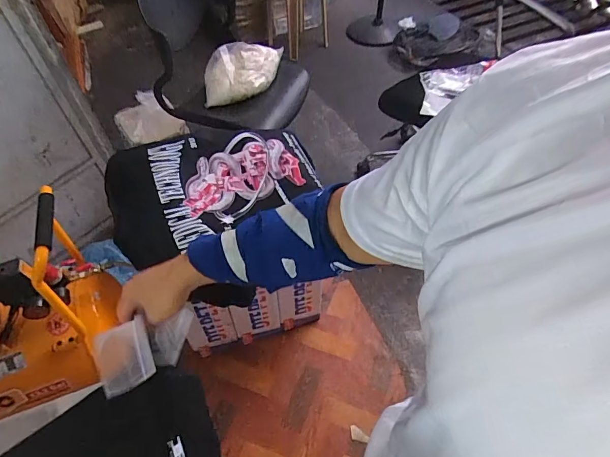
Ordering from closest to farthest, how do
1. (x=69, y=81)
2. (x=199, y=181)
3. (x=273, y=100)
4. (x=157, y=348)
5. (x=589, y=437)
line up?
(x=589, y=437), (x=157, y=348), (x=199, y=181), (x=69, y=81), (x=273, y=100)

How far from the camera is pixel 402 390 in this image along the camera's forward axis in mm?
1367

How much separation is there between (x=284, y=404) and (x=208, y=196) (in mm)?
798

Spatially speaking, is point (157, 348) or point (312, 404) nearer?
point (157, 348)

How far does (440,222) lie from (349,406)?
121.0 cm

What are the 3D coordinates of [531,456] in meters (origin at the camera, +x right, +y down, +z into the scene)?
(0.102, 0.103, 0.185)

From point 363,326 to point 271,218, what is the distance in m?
1.158

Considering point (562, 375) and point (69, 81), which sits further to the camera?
point (69, 81)

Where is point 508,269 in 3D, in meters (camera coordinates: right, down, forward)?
(0.097, 0.020, 0.196)

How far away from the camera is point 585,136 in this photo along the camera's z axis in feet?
0.611

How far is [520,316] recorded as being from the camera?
18.6 cm

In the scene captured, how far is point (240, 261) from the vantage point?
0.456 metres

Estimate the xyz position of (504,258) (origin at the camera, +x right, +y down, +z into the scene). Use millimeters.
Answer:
(97, 15, 201)

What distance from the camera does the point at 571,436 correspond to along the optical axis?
169mm

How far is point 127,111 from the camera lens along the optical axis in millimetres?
1739

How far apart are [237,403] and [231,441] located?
4.46 inches

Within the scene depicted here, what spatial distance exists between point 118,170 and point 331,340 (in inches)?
37.13

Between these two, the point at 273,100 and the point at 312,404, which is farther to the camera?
the point at 273,100

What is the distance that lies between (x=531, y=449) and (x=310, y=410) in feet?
4.084

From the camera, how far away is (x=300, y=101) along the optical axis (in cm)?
161.8

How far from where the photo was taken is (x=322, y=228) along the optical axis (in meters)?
0.412

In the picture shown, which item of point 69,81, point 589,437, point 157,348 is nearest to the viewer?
point 589,437

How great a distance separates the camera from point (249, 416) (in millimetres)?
1316
